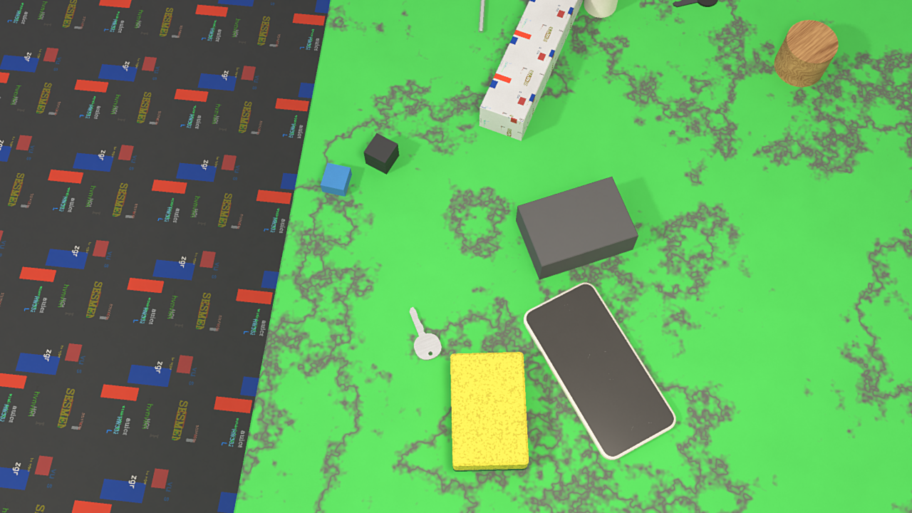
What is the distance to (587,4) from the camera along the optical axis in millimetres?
1055

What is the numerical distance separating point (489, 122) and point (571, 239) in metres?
0.154

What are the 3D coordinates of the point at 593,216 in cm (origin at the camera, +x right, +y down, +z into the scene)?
(12.6, -3.7, 93.7)

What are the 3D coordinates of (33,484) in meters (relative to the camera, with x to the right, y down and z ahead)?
(-0.655, 0.353, 1.578)

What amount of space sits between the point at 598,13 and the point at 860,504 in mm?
536

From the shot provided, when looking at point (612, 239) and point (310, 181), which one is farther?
point (310, 181)

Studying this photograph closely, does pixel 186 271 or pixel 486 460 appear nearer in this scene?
pixel 486 460

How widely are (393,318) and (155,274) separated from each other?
2.929 ft

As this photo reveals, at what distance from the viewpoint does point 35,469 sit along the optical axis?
1586mm

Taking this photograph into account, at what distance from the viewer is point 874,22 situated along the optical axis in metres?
1.058

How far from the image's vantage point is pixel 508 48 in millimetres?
1003

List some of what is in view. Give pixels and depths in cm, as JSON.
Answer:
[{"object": "block", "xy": [336, 179], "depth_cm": 97.5}, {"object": "key", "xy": [425, 340], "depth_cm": 92.5}]

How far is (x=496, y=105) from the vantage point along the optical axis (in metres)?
0.979

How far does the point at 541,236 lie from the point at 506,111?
5.22 inches

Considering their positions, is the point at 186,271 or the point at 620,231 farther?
the point at 186,271

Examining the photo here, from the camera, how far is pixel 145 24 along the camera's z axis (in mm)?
1899

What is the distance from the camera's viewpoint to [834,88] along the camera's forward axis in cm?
102.8

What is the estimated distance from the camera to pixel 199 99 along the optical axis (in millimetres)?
1838
